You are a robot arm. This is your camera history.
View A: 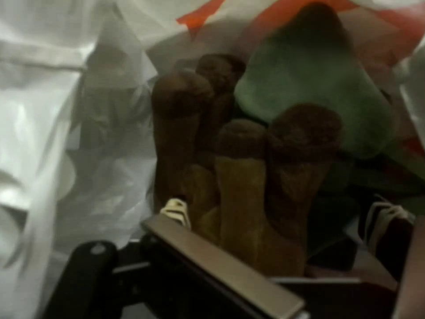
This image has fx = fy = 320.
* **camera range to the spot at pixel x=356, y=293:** 0.087 m.
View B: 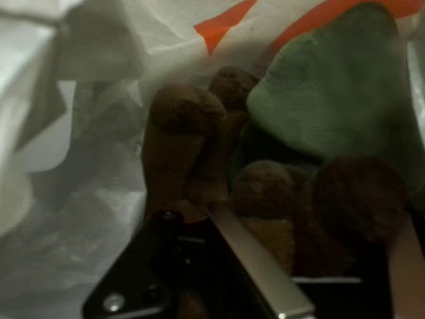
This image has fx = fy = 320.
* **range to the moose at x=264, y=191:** 0.120 m.
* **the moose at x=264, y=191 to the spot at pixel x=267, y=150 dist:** 0.029 m.
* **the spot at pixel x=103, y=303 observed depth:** 0.078 m.
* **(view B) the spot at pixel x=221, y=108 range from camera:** 0.152 m.
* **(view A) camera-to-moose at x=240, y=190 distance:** 0.173 m.
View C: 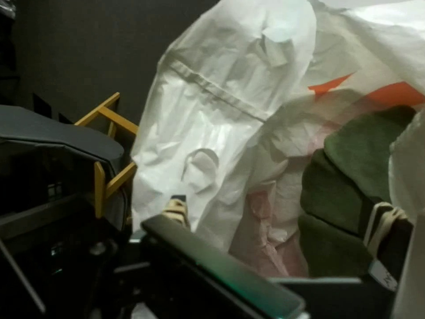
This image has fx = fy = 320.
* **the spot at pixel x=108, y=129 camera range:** 2.350 m.
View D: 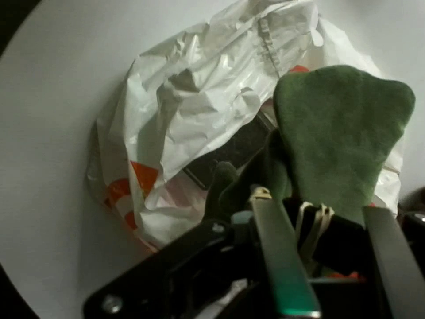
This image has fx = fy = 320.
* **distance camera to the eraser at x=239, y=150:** 0.387 m.
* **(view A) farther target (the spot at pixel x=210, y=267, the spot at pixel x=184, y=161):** The spot at pixel x=184, y=161.
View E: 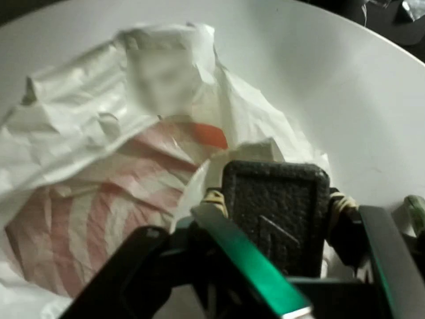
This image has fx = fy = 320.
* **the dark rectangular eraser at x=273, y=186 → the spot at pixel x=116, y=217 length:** 0.257 m.
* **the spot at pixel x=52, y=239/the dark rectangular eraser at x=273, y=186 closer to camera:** The dark rectangular eraser at x=273, y=186.
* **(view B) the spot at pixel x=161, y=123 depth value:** 0.142 m.
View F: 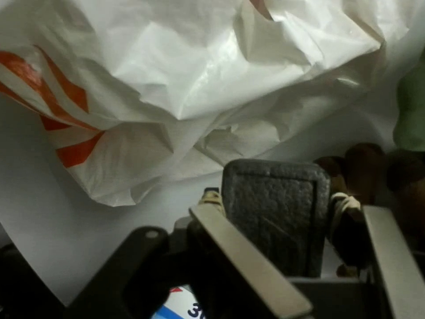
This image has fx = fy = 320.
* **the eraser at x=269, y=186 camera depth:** 0.142 m.
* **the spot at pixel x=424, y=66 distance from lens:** 0.156 m.
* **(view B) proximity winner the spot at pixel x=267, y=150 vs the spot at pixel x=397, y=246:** The spot at pixel x=397, y=246.
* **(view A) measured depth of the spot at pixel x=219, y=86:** 0.190 m.
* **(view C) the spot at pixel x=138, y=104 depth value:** 2.256 m.
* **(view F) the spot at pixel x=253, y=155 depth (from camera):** 0.298 m.
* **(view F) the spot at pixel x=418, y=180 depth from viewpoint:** 0.223 m.
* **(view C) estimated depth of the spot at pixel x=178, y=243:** 0.101 m.
